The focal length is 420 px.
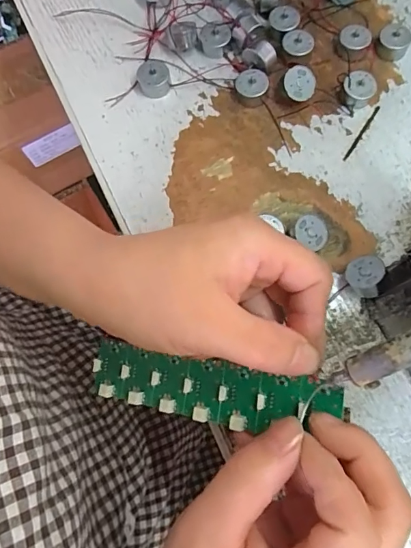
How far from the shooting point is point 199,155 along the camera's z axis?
0.294 metres

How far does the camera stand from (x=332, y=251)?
273 mm

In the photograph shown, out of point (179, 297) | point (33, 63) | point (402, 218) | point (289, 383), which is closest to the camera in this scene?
point (179, 297)

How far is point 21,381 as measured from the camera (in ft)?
0.793

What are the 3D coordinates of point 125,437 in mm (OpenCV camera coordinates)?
(-65, 134, 364)

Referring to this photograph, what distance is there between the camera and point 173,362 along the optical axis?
0.229m

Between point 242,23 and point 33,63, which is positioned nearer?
point 242,23

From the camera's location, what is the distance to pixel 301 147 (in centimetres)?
29.1

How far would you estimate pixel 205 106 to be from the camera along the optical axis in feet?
0.992

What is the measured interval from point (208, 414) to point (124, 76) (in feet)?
0.815

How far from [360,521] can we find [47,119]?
1.845 feet

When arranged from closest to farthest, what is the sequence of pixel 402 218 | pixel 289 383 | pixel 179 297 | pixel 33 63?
1. pixel 179 297
2. pixel 289 383
3. pixel 402 218
4. pixel 33 63

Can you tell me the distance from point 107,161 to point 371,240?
0.619 feet

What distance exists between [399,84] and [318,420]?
255 millimetres

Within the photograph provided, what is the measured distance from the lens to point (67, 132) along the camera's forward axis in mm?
593

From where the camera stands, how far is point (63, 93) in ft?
1.029

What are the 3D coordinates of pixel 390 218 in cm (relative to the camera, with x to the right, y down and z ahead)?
(12.5, -3.8, 27.5)

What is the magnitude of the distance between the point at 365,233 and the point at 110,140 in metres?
0.189

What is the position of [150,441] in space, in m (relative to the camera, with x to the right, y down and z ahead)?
(-0.048, 0.147, 0.390)

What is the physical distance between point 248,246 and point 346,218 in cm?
12.6

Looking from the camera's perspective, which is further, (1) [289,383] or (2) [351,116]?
(2) [351,116]

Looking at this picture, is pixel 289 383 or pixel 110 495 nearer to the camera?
pixel 289 383

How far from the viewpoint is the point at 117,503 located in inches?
11.71
